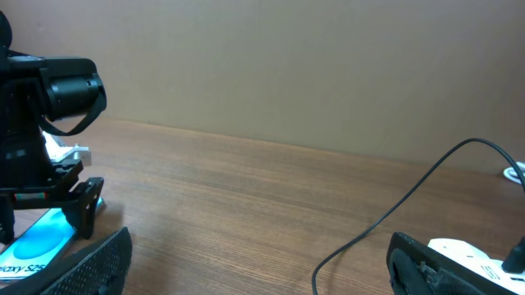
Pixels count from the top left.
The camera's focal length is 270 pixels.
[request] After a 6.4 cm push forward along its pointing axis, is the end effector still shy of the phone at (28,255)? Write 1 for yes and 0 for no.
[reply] 1
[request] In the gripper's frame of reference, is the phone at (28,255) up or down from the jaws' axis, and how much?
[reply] down 16.3 cm
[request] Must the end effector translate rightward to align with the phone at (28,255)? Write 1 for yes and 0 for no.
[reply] 0
